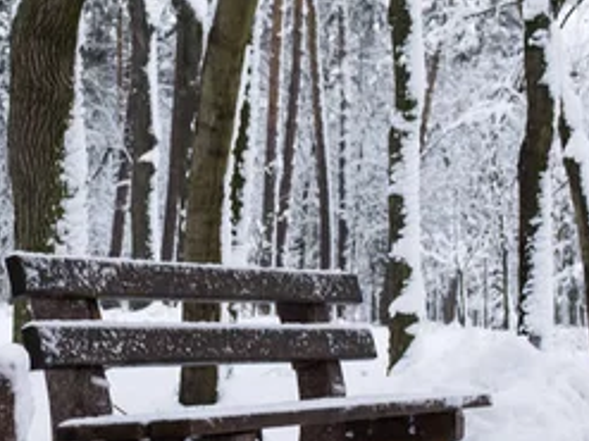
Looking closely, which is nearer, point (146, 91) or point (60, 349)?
point (60, 349)

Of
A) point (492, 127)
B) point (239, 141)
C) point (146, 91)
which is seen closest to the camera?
point (239, 141)

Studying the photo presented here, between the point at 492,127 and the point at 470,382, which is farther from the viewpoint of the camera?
the point at 492,127

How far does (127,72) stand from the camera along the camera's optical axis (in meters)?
25.3

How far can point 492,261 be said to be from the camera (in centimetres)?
4460

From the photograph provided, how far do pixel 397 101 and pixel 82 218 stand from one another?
2.86 metres

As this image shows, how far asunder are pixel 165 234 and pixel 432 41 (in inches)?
291

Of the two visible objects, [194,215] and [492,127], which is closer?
[194,215]

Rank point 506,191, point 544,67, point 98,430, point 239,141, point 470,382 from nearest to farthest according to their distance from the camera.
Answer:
1. point 98,430
2. point 470,382
3. point 544,67
4. point 239,141
5. point 506,191

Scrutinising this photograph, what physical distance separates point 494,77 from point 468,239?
2369cm

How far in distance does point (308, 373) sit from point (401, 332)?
10.7ft

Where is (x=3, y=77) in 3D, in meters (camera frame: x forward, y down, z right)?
(19.58, -2.68, -5.45)

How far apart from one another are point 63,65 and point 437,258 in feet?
120

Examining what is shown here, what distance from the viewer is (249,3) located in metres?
6.11

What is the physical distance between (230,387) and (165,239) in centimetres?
1128

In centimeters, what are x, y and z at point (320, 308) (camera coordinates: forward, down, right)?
(492, 41, 12)

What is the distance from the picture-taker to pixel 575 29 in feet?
48.9

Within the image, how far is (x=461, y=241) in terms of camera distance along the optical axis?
40230mm

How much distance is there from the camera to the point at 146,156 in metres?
12.8

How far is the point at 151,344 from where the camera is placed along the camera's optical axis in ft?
12.2

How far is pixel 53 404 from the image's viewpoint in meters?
3.45

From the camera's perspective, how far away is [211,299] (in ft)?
14.1

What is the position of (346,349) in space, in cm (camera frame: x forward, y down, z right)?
(478, 58, 23)
